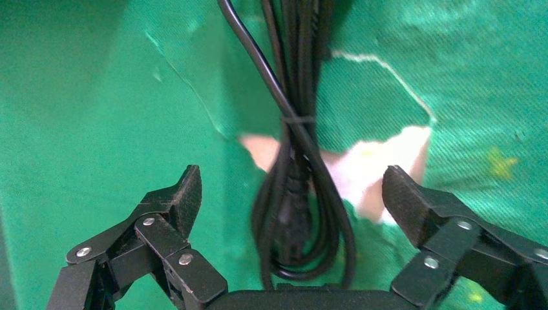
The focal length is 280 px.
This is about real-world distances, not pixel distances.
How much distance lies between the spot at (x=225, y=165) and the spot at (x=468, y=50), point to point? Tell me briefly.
approx 6 inches
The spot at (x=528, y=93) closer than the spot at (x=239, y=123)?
yes
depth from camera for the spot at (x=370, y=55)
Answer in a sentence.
I'd say 6 inches.
